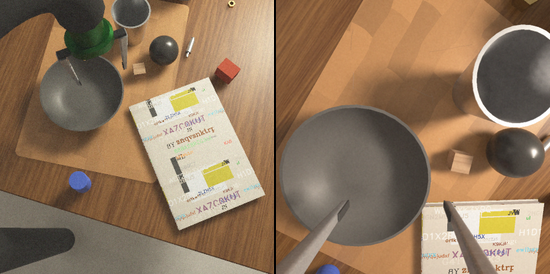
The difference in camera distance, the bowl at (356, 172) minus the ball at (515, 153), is 4.2 centimetres.
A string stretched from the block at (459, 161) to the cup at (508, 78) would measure 10.2 centimetres.
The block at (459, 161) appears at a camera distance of 18.6 centimetres.
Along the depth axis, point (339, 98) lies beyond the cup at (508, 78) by 2.5 centimetres.
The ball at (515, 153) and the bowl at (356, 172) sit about 17.9 centimetres from each other.
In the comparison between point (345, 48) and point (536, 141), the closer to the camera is point (536, 141).
